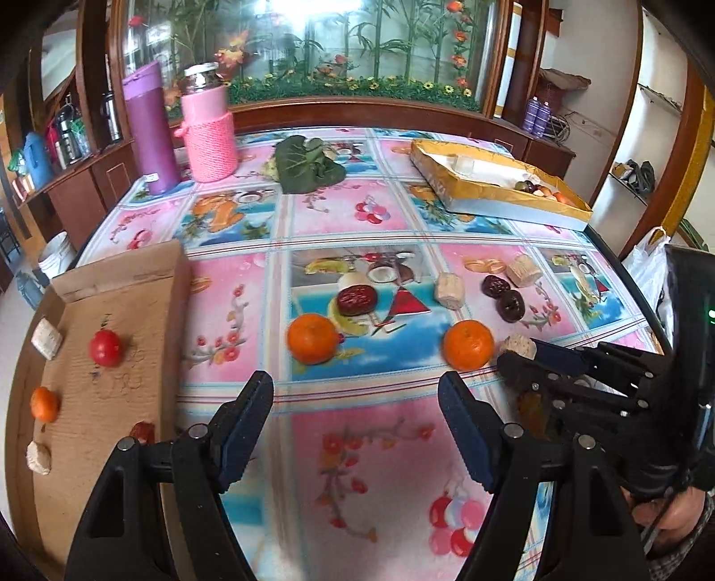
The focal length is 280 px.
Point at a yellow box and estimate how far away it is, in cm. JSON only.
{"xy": [460, 194], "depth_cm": 29.2}
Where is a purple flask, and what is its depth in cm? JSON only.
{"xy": [167, 168], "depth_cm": 32.2}
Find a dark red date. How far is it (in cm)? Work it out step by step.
Location: (358, 299)
Edges: (337, 303), (377, 296)
Apparent span = sqrt((377 - 337)^2 + (303 - 296)^2) = 41 px
Actual span: about 3.1 cm
Depth = focal length * actual span / apparent span = 280 * 3.1 / 41 = 21.2 cm
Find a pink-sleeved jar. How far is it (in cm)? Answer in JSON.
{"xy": [207, 126], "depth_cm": 28.1}
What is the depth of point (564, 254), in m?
0.29
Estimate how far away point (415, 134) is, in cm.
48.1
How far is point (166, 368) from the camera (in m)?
0.14
